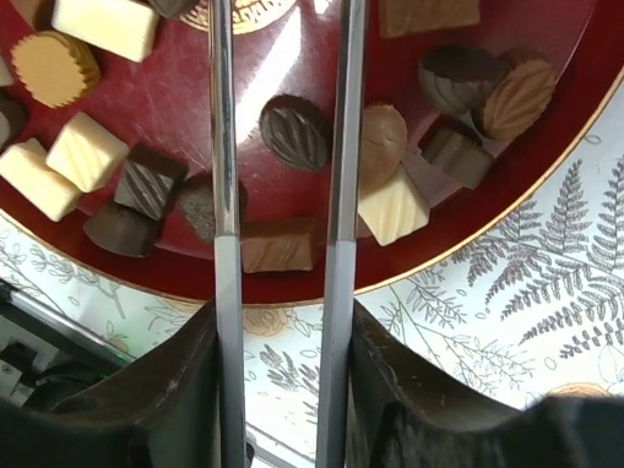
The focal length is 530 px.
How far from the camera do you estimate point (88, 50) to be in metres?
0.215

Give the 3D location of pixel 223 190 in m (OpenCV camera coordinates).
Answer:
(-0.019, -0.009, 0.110)

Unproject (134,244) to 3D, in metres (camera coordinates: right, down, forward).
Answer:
(-0.079, 0.005, 0.233)

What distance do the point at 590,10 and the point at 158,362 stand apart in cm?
19.7

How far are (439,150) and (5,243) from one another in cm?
22.3

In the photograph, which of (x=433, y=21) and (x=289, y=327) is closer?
(x=433, y=21)

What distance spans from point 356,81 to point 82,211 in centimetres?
18.5

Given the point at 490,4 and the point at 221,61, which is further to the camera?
the point at 490,4

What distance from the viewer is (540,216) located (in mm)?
239

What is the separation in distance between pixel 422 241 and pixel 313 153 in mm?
60

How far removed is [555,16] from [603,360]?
16.9 centimetres

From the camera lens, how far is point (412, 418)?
0.065 m

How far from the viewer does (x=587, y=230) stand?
24.0cm

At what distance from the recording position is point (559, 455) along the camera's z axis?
0.037 meters

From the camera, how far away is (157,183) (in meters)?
0.227

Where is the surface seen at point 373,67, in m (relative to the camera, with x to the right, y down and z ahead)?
(0.024, -0.066, 0.214)

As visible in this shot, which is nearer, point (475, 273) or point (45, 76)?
point (45, 76)

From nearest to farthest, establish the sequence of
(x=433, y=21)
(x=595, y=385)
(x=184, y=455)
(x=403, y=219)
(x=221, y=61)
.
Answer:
(x=184, y=455) → (x=221, y=61) → (x=433, y=21) → (x=403, y=219) → (x=595, y=385)

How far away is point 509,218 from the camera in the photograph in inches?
9.50

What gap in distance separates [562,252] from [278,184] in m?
0.133

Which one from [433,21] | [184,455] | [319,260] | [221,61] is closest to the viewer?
[184,455]

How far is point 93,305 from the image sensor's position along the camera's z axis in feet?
0.929

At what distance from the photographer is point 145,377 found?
8.6cm
